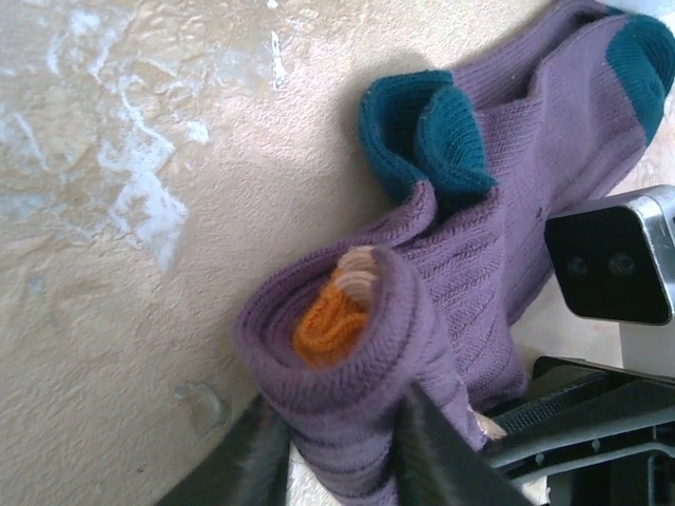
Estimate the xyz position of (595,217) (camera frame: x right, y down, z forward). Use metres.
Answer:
(0.087, -0.011, 0.135)

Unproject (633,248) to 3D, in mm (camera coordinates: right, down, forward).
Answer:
(95, -1, 128)

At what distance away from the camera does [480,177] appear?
0.323 feet

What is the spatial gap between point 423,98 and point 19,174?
0.09 meters

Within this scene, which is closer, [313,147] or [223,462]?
[223,462]

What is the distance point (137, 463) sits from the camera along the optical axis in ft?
0.26

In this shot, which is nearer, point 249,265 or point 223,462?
point 223,462

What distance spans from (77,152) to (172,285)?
2.9 centimetres

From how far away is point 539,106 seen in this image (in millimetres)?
125

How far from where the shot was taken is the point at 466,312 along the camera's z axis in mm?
100

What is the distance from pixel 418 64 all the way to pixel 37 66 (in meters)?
0.09

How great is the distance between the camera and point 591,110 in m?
0.16

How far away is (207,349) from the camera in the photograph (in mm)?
87

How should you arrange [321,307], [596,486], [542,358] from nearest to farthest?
1. [321,307]
2. [596,486]
3. [542,358]

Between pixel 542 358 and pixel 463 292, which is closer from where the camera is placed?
pixel 463 292

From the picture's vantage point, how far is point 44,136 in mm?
68

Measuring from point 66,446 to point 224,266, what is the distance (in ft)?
0.14

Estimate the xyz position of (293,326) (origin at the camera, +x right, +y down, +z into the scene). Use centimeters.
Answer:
(-0.8, 1.5, 8.3)

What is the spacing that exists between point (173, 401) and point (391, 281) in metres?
0.05

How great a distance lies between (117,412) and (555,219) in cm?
14.5

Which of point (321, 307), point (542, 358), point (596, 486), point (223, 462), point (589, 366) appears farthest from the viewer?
point (542, 358)

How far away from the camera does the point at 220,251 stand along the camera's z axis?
8.7 centimetres

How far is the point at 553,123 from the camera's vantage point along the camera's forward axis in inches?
5.64
